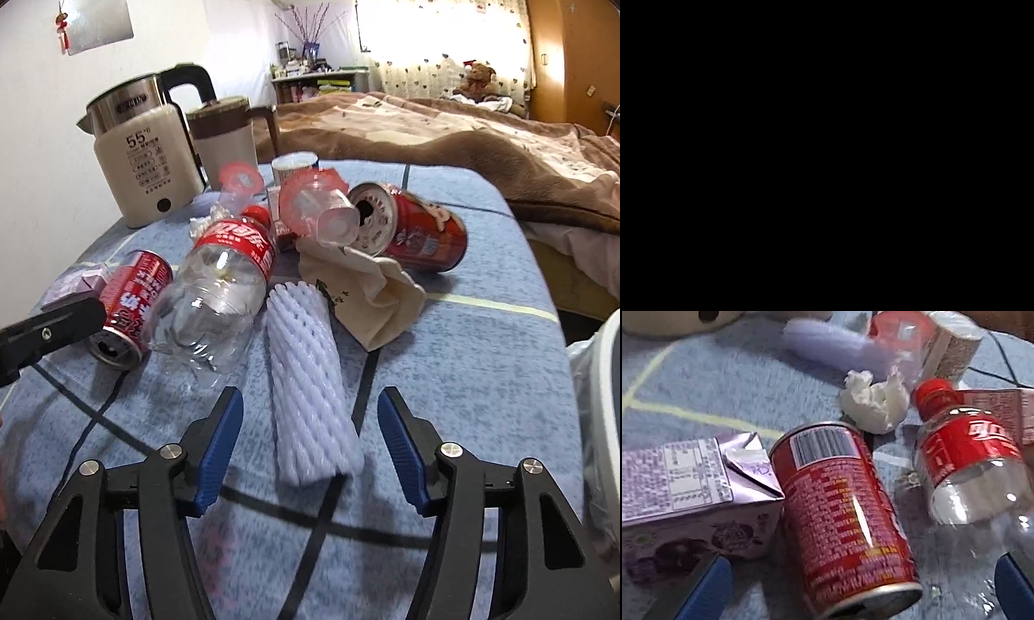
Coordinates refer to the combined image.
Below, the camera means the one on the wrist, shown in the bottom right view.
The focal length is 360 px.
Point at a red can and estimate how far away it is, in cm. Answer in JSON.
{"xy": [849, 522], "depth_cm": 13.5}
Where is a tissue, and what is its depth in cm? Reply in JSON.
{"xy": [873, 399], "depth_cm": 22.3}
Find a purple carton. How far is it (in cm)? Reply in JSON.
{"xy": [686, 498], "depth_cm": 11.6}
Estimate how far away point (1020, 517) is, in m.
0.156
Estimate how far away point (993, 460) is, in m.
0.170
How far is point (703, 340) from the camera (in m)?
0.268
